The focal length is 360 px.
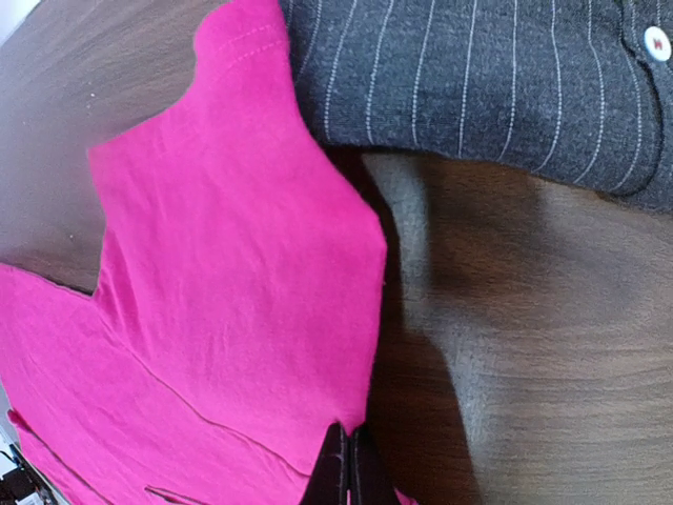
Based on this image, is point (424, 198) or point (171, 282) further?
point (171, 282)

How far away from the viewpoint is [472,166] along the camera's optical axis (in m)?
0.12

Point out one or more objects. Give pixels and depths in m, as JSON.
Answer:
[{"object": "charcoal pinstriped shirt", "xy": [474, 84], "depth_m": 0.075}]

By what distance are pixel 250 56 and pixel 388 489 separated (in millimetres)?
116

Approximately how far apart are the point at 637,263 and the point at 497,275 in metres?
0.06

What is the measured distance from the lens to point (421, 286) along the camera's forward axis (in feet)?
0.42

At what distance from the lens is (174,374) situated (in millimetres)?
169

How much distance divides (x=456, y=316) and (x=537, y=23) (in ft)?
0.33

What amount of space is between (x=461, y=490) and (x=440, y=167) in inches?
5.58

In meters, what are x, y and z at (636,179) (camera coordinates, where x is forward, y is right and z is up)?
(0.070, 0.077, 0.019)

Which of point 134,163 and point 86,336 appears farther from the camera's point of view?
point 86,336

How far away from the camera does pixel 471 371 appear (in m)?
0.12

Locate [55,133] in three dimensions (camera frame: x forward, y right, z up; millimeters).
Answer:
(203, -221, 90)

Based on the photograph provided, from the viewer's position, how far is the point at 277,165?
0.345 ft

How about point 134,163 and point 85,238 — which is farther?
point 85,238

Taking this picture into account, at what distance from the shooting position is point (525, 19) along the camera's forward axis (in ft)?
0.24

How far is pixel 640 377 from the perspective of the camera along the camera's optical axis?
0.10 m

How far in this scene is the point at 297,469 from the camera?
0.487 ft
